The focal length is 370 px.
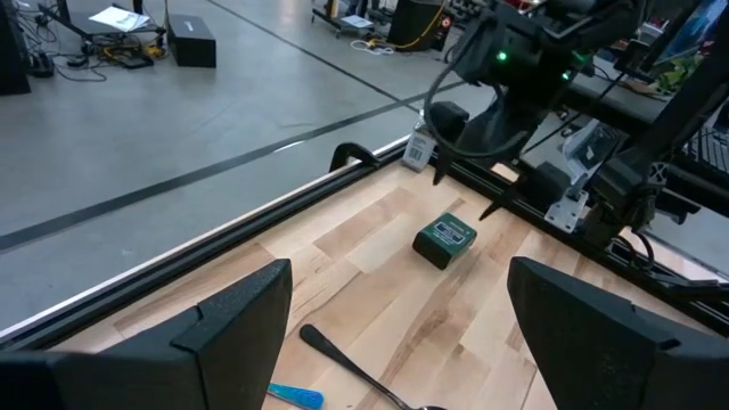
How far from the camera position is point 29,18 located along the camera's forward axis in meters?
2.500

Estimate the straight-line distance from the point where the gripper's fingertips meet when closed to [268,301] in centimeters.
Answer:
4.1

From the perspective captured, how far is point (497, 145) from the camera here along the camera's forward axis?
1.241 ft

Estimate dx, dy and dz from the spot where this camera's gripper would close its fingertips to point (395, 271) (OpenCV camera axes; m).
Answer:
(0.027, 0.064, 0.377)

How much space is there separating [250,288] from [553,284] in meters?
0.070

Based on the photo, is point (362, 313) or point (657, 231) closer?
point (362, 313)

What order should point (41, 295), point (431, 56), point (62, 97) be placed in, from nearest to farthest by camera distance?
point (41, 295) → point (62, 97) → point (431, 56)

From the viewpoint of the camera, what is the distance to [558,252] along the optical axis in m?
0.606

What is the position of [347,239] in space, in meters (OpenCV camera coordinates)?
(-0.027, 0.043, 0.511)

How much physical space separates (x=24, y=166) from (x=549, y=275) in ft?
7.310

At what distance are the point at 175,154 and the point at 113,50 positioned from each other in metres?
1.379

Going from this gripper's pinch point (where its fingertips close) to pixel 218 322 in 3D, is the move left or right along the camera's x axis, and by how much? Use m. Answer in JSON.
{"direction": "left", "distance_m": 0.038}

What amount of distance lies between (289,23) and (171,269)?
14.980ft

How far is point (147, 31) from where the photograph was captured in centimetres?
282.8

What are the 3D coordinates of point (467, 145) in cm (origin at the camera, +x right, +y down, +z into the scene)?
(10.8, -6.8, 39.8)

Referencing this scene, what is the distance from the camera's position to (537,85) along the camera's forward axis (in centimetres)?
38.0

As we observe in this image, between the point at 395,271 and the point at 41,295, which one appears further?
the point at 41,295

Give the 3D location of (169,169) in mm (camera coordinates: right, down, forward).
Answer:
(-1013, -201, 1871)

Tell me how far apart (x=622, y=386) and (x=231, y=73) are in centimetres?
325.3

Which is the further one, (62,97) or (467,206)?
(62,97)

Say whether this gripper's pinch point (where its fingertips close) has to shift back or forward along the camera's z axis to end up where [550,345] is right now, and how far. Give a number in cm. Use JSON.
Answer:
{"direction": "back", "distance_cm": 2.4}

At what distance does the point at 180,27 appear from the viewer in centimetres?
282.7

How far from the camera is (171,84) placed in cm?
255.3

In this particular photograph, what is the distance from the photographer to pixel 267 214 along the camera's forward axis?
1.609 feet

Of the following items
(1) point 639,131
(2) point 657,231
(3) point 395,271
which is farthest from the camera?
(2) point 657,231

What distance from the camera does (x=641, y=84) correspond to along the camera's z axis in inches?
41.44

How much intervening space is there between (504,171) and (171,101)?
232.6 cm
